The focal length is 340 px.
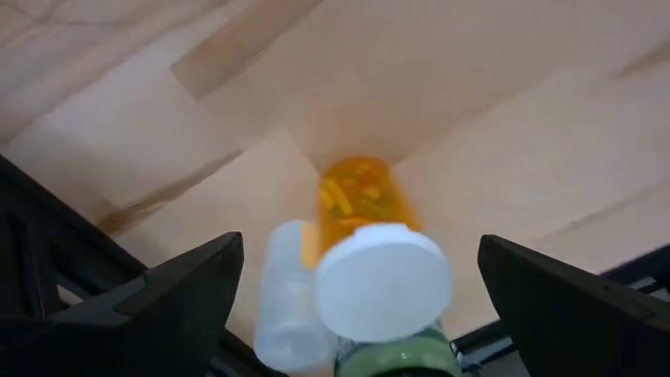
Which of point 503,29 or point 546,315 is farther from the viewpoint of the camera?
point 503,29

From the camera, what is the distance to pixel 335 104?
144 millimetres

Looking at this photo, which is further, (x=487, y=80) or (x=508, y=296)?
(x=487, y=80)

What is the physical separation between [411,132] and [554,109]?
0.218 feet

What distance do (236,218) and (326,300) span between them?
81 millimetres

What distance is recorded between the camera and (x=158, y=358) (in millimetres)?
63

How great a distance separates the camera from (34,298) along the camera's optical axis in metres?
0.130

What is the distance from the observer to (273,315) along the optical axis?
6.24 inches

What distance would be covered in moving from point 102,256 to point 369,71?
0.152 meters

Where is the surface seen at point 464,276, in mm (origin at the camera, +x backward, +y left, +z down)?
(-204, -77, 52)

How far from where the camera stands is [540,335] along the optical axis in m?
0.080

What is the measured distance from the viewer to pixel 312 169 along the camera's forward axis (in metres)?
0.159

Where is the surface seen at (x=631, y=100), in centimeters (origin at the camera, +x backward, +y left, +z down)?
(-15.6, -13.7, -4.2)

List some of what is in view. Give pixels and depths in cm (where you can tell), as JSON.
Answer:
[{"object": "orange bottle", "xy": [357, 204], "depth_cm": 14.0}, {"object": "green bottle", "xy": [398, 355], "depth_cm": 13.7}, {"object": "clear bottle", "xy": [285, 298]}]

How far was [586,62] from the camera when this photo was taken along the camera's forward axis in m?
0.144

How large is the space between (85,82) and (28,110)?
0.091 ft

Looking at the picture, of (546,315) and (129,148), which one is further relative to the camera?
(129,148)

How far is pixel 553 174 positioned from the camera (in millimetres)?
173
